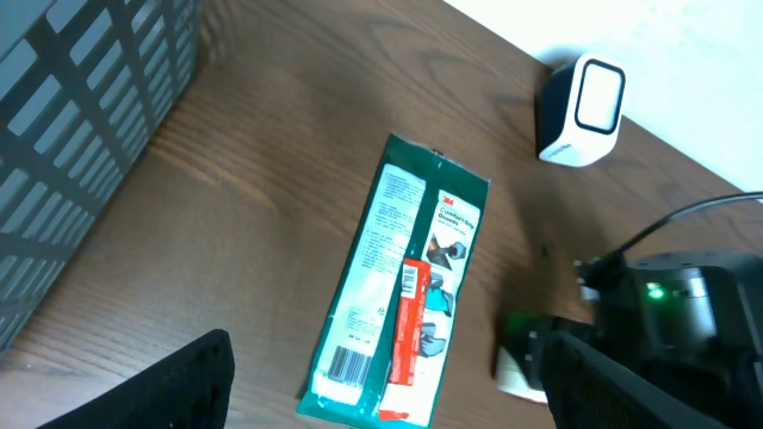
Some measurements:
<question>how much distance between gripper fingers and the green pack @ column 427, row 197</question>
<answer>0.35 m from the fingertips.</answer>
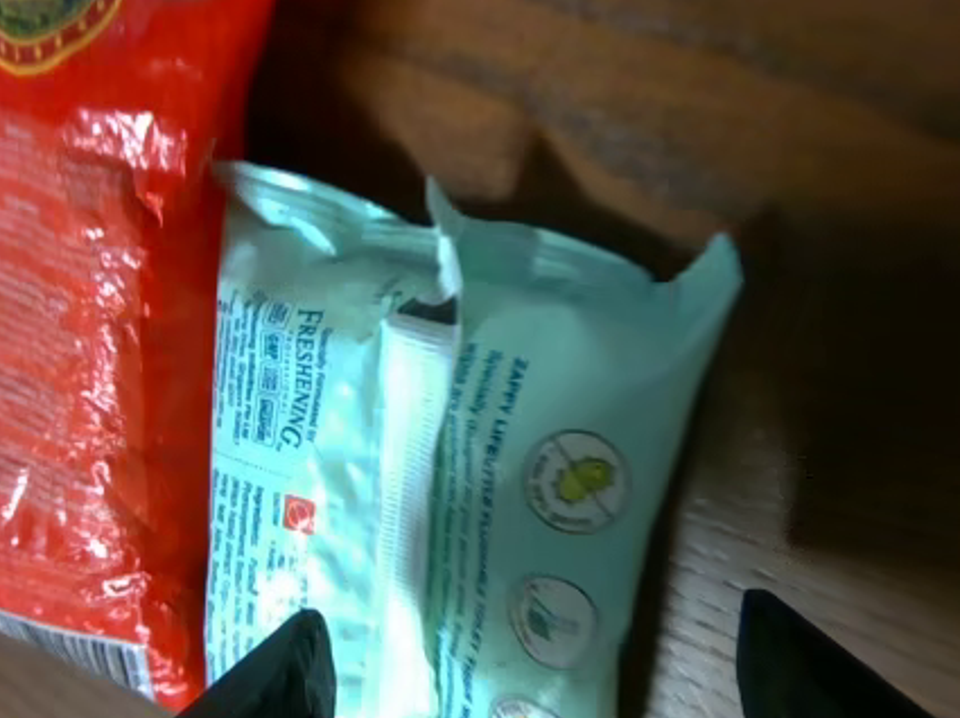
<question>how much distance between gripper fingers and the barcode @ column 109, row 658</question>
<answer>0.08 m from the fingertips.</answer>
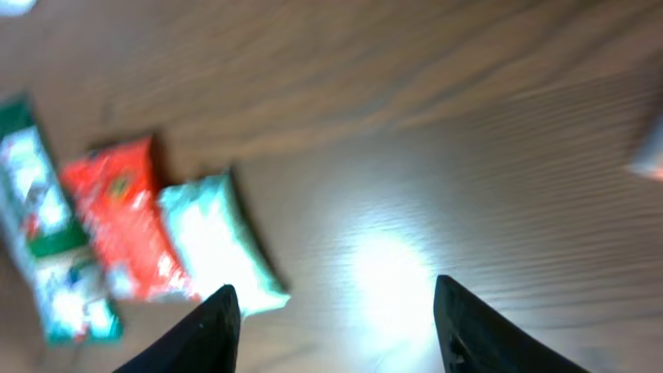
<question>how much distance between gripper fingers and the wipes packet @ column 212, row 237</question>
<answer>0.22 m from the fingertips.</answer>
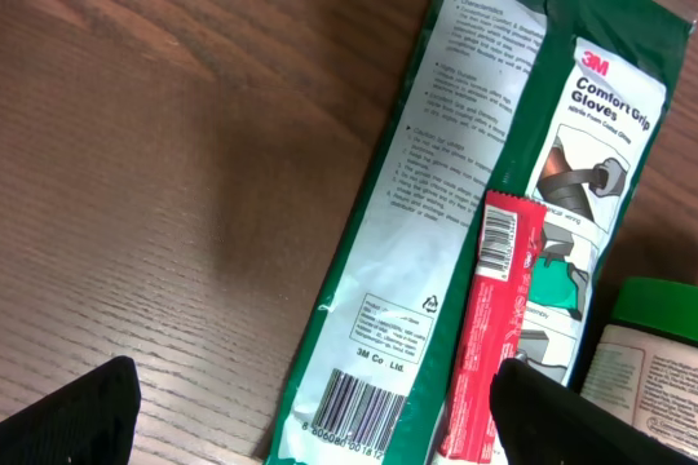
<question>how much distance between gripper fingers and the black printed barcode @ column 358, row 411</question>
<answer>0.11 m from the fingertips.</answer>
